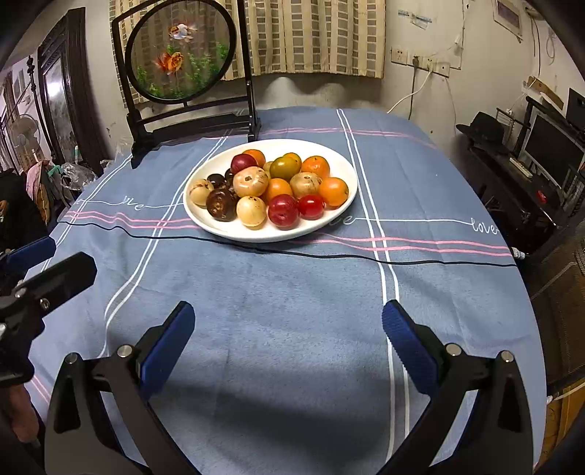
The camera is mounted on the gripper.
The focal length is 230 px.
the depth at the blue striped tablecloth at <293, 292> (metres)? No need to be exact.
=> 0.22
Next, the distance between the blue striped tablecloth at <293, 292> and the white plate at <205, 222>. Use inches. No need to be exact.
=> 6
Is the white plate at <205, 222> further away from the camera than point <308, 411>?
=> yes
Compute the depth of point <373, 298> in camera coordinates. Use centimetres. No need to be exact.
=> 21
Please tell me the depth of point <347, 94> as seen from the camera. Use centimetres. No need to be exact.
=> 93
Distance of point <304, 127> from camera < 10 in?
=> no
